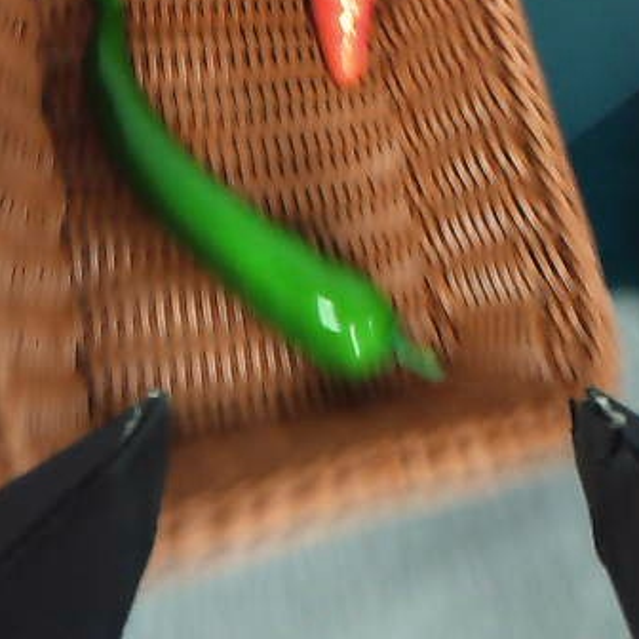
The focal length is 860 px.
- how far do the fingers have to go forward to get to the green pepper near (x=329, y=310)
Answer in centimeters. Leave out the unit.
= 13.4
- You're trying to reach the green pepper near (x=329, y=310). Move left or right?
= left
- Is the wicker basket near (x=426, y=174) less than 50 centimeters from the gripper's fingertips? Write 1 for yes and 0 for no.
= 1
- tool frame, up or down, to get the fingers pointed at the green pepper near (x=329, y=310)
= down
